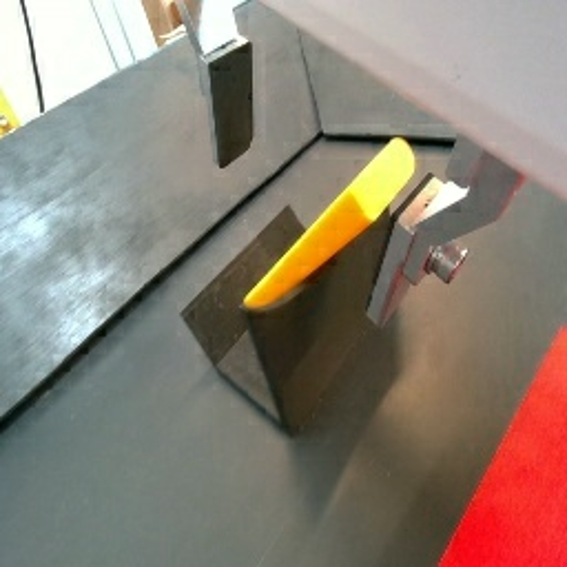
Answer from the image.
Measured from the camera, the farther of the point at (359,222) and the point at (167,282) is the point at (167,282).
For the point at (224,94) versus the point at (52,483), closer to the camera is the point at (224,94).
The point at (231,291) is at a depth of eleven inches.
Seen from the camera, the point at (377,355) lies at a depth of nine inches.
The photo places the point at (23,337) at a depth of twelve inches.
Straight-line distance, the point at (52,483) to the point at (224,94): nine inches.
